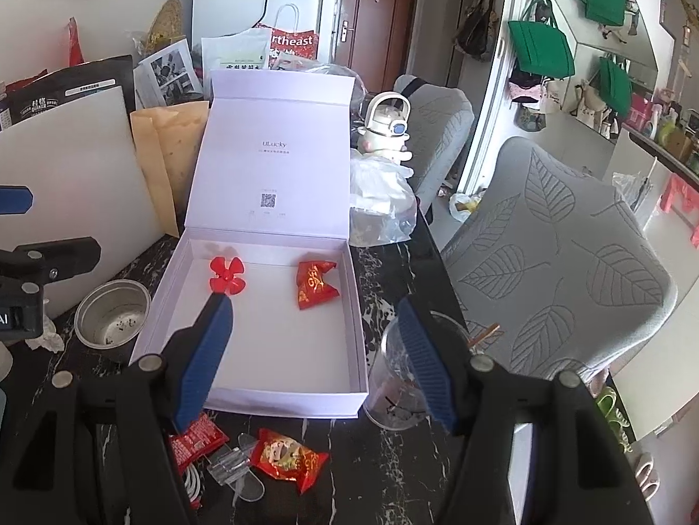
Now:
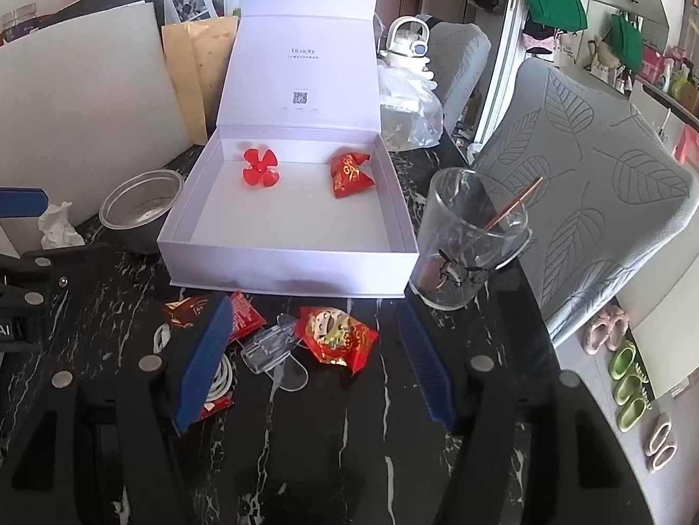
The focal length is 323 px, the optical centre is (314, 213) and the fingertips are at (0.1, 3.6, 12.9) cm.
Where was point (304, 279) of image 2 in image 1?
[263, 405]
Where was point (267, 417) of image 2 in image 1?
[230, 518]
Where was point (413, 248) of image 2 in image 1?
[364, 388]
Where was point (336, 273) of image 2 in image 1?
[291, 403]
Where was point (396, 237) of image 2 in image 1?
[354, 364]
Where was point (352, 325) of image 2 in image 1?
[302, 454]
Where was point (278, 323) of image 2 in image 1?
[239, 444]
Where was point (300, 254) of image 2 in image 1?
[258, 393]
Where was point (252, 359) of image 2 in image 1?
[215, 474]
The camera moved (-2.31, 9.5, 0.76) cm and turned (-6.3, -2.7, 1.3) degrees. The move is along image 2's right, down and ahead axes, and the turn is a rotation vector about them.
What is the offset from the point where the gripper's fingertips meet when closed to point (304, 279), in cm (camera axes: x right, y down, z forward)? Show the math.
In image 1: (263, 405)
Lens distortion: too large to triangulate
Depth by eye ≈ 27.2 cm
Right of the camera = (x - centre x) × depth / focal length = (304 - 314) × 27.2 / 323 = -0.8 cm
Down from the camera = (y - centre y) × depth / focal length = (279 - 213) × 27.2 / 323 = 5.6 cm
Offset = (right, down, depth) - fingertips = (-0.8, 5.6, 27.2) - (0.1, 3.6, 12.9) = (-0.9, 2.0, 14.3) cm
Would the fingertips close on that exact spot? no
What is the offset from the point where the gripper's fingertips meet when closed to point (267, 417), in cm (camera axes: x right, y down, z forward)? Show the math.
In image 1: (230, 518)
Lens distortion: too large to triangulate
Depth by eye ≈ 20.0 cm
Right of the camera ≈ -3.4 cm
Down from the camera ≈ 14.8 cm
Offset = (right, down, depth) - fingertips = (-3.4, 14.8, 20.0) - (0.1, 3.6, 12.9) = (-3.5, 11.2, 7.1) cm
Would the fingertips close on that exact spot? no
